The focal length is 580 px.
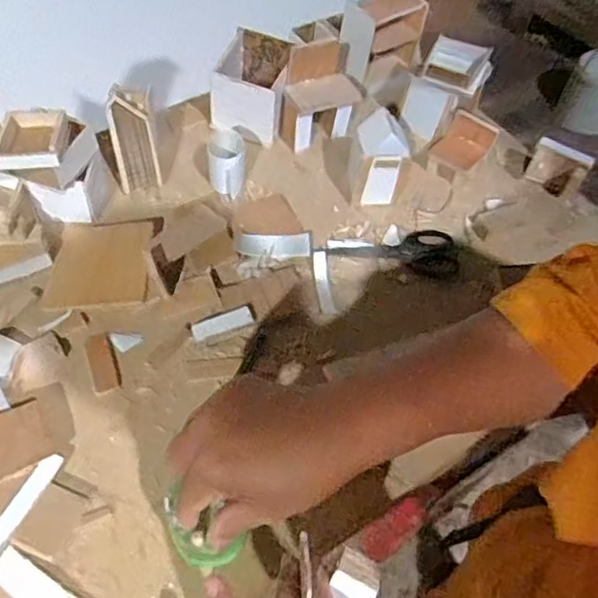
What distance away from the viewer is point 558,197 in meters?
0.680

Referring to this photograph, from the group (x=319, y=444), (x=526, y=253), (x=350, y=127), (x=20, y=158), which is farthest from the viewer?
(x=350, y=127)

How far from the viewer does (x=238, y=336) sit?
54.7 centimetres

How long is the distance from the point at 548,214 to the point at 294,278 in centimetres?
29.5

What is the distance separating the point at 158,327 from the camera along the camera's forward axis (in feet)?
1.789

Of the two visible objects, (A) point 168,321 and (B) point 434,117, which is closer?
(A) point 168,321

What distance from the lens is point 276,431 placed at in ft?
1.113

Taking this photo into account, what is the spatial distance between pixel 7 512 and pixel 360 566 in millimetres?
260

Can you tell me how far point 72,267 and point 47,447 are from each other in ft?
0.602

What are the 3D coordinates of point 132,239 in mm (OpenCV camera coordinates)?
(-172, -62, 586)

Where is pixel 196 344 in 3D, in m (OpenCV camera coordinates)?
(-0.096, 0.041, 0.541)

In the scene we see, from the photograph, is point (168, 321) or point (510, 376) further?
point (168, 321)

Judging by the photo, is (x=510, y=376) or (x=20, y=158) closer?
(x=510, y=376)

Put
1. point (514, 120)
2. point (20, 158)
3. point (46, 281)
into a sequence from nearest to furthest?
1. point (20, 158)
2. point (46, 281)
3. point (514, 120)

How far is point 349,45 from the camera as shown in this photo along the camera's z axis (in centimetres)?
71.5

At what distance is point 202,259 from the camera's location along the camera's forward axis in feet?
1.917

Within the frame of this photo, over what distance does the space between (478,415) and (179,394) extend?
0.850 feet

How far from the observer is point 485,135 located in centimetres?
66.2

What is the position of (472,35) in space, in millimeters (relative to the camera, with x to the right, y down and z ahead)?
(692, -1067, 2352)

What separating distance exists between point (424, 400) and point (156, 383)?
259 mm

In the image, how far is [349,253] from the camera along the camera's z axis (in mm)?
610

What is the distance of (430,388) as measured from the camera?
0.359 meters

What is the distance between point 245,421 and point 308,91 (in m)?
0.441
